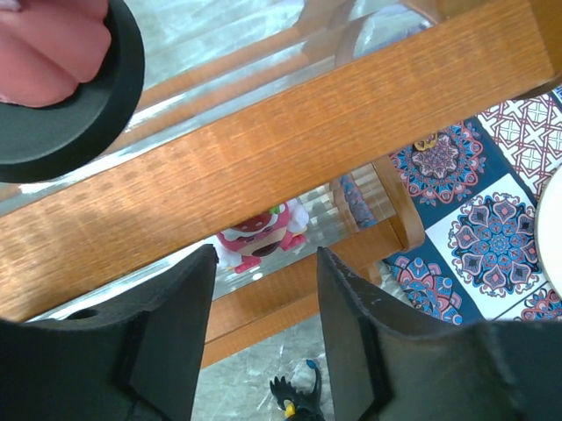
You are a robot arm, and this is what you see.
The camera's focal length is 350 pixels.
Tell me the sideways offset of the strawberry cake toy at (277, 228) relative to the end effector. [millimetres] Roughly is fine. Use signs: + is right. 5
Must the end effector translate rightward to align with the black spiky figurine? Write 1 for yes and 0 for no. 1
How much more forward travel do the fingers need to be level with the strawberry cake toy at (277, 228)? [millimetres] Roughly is fine. 14
